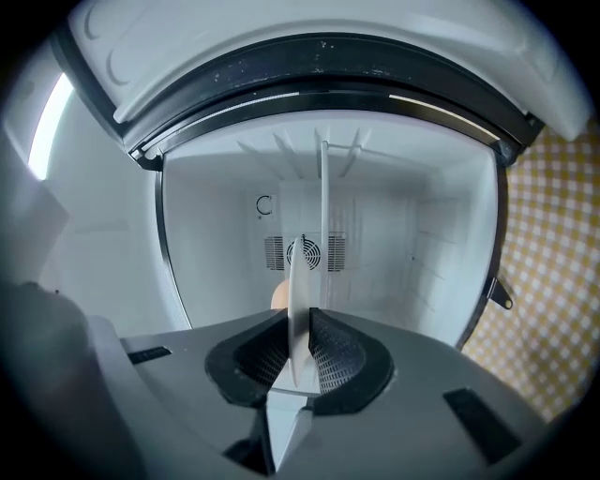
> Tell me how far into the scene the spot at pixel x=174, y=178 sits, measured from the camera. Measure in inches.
6 in
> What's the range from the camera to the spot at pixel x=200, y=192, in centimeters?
19 cm
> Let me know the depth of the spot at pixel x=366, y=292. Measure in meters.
0.33 m
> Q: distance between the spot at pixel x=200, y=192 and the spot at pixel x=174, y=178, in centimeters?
5 cm
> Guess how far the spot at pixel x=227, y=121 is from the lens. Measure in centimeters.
10 cm
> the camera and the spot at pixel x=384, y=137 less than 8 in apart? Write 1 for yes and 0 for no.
1
